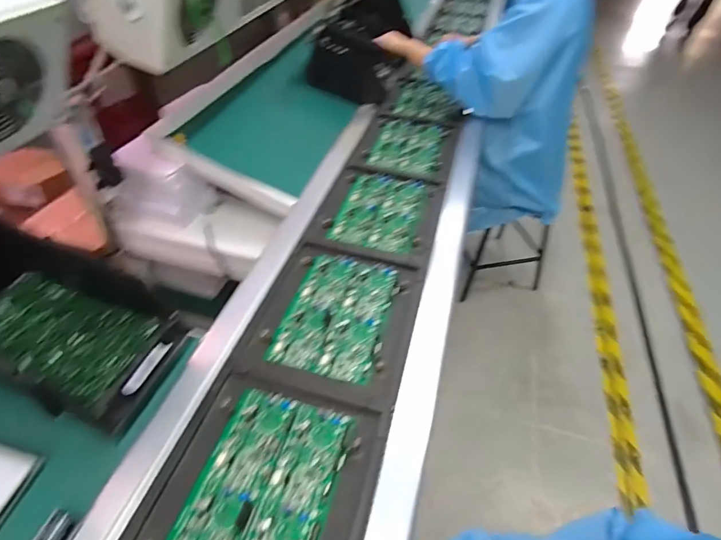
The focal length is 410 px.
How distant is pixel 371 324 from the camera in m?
0.617

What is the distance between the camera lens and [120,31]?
1.849 feet

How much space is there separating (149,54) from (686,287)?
202.2 cm

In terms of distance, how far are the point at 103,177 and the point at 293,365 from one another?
0.600 metres

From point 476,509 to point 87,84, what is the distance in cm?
131.4

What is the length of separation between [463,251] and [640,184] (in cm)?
144.0

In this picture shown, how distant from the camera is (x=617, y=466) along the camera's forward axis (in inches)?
47.49

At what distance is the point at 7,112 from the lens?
40.9 centimetres

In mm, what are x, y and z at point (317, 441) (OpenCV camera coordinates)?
(-52, 209, 499)

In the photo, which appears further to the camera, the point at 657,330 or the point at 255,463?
the point at 657,330

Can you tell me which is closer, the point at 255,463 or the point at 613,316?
the point at 255,463

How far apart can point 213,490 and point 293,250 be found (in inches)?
15.37

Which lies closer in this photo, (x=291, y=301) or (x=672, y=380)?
(x=291, y=301)

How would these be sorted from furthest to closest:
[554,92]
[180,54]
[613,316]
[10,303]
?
[613,316]
[554,92]
[180,54]
[10,303]

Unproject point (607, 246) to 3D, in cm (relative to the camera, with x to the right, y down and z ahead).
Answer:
(111.9, -10.4, 185.3)

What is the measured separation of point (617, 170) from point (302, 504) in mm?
2551

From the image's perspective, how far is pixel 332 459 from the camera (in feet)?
1.568

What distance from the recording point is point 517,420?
134.6 centimetres

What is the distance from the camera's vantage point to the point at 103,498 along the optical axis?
431 millimetres

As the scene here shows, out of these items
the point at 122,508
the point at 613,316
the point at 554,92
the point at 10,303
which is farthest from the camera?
the point at 613,316

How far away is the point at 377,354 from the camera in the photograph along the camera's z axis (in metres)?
0.577

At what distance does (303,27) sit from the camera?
147.2 centimetres

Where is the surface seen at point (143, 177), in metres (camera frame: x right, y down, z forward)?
(-0.450, -0.191, 0.858)
